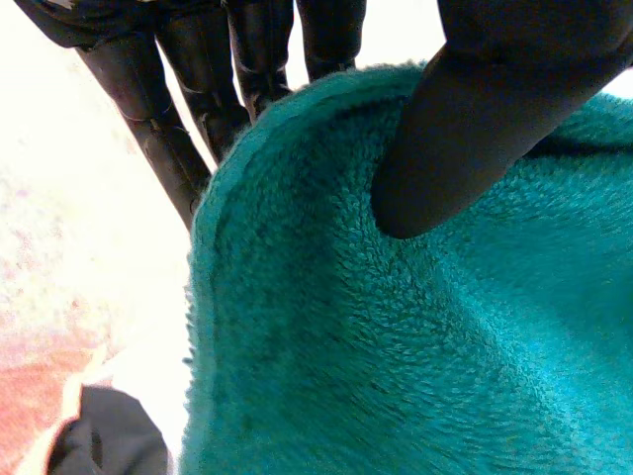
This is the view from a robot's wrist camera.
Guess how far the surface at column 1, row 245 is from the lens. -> It's roughly 19.7 inches from the lens.
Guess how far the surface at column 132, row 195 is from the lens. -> It's roughly 22.9 inches from the lens.
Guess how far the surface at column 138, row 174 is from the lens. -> It's roughly 23.1 inches from the lens.
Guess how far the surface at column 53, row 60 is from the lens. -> It's roughly 20.4 inches from the lens.
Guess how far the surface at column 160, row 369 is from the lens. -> It's roughly 18.7 inches from the lens.
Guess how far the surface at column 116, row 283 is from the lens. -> It's roughly 22.7 inches from the lens.
